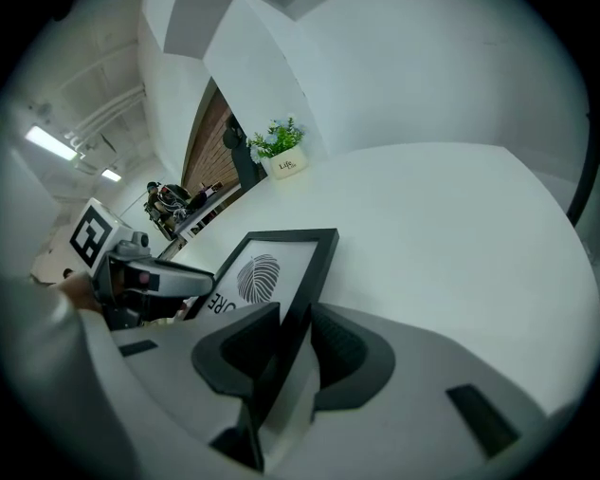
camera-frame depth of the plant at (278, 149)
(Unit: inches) ~15.1 in.
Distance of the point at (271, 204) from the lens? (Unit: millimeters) ~322 mm.
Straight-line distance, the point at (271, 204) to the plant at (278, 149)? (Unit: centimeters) ~20.0 cm.
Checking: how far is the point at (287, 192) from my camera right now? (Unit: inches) ~13.1 in.
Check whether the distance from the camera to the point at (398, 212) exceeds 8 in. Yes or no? No.
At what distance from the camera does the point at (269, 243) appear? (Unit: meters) ~0.194 m.
